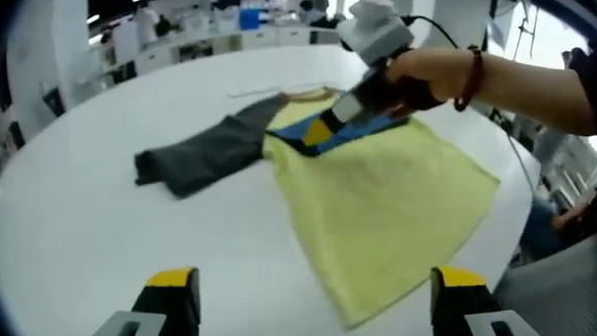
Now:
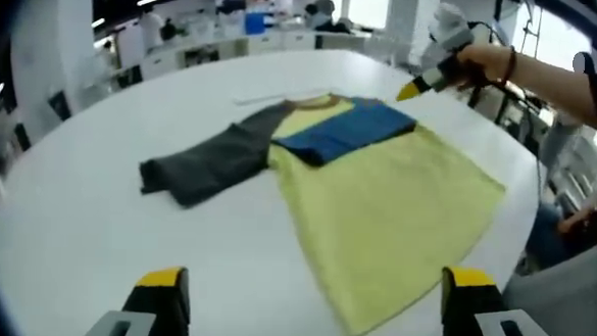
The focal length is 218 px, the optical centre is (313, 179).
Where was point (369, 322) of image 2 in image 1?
[367, 310]
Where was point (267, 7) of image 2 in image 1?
[262, 3]
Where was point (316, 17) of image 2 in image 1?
[311, 13]
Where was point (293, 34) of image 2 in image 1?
[288, 29]
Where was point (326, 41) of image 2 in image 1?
[320, 36]
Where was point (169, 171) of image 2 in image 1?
[165, 162]
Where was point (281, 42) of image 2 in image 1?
[275, 37]
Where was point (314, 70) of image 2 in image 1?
[309, 65]
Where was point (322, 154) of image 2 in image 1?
[318, 145]
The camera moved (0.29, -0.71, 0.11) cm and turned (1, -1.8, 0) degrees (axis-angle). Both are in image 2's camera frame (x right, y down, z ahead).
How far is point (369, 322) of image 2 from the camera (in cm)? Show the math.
In image 1: (367, 310)
Lens distortion: too large to triangulate
Estimated depth ~ 15.2 cm
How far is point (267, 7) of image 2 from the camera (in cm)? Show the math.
In image 1: (262, 3)
Lens distortion: too large to triangulate
Estimated depth ~ 444.1 cm
